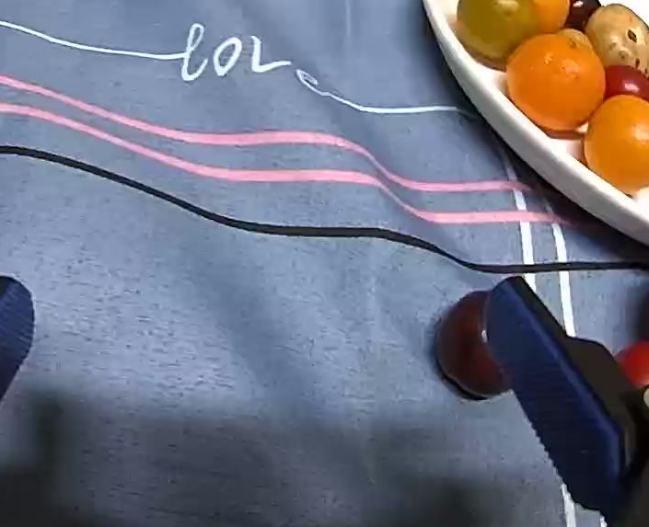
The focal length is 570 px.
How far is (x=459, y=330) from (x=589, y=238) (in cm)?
8.1

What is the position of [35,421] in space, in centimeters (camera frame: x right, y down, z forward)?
(-7.4, 4.7, 13.4)

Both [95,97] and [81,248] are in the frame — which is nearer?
[81,248]

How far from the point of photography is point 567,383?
0.288 ft

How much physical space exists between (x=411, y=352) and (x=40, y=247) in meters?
0.117

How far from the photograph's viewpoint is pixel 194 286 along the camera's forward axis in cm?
16.4

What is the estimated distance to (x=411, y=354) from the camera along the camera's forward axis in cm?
17.2

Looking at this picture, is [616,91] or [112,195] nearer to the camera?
[112,195]

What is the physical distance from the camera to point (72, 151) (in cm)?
17.5

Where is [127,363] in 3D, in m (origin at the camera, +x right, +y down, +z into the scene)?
(-0.053, 0.030, 0.149)

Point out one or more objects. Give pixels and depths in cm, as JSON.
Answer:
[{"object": "blue striped tablecloth", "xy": [92, 179], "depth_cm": 17.2}]

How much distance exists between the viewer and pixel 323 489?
0.469 ft

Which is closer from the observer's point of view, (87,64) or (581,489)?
(581,489)

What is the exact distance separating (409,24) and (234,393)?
191 mm

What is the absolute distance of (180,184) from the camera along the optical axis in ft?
0.604

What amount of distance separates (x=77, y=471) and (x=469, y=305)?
0.117 meters

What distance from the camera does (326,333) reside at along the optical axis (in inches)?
6.80

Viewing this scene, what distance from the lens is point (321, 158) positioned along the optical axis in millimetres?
193
